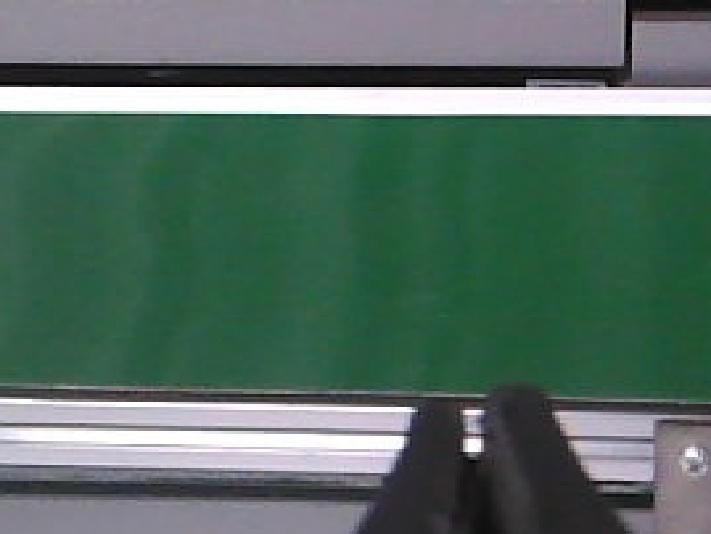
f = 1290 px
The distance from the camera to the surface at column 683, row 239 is 356 millimetres.
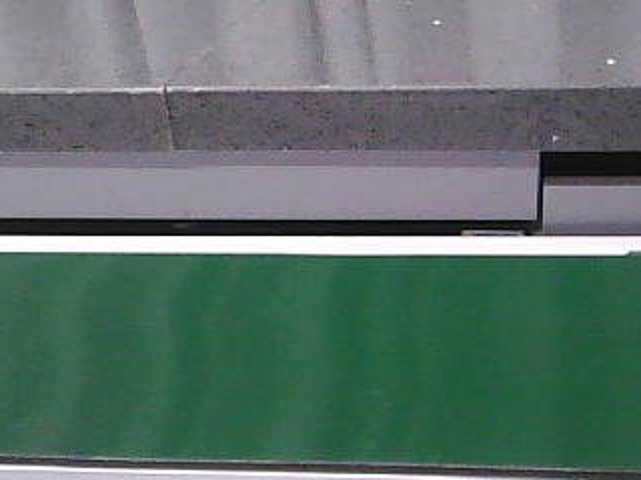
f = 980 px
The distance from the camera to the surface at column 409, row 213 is 611 millimetres.
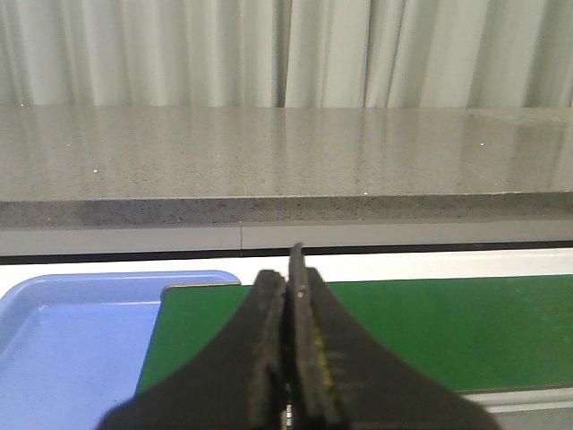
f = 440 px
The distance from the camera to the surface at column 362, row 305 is 420 millimetres.
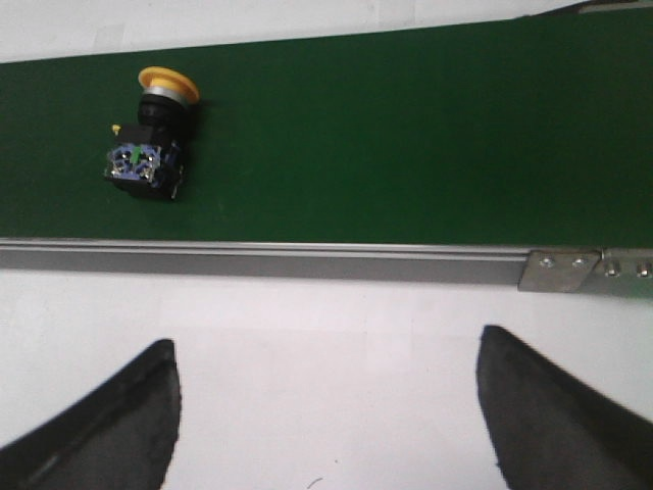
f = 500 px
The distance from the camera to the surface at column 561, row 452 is 81 millimetres.
